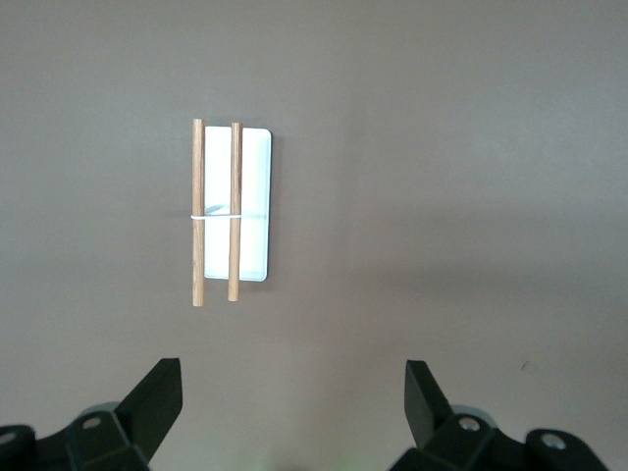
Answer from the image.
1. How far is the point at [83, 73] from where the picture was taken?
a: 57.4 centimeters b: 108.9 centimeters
a
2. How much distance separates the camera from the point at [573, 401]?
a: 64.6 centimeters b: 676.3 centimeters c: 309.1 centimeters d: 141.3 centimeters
a
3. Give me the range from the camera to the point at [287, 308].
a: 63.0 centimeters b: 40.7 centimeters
a
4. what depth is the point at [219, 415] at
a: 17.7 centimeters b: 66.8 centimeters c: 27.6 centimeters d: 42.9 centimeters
b
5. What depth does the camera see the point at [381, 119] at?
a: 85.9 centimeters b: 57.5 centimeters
b
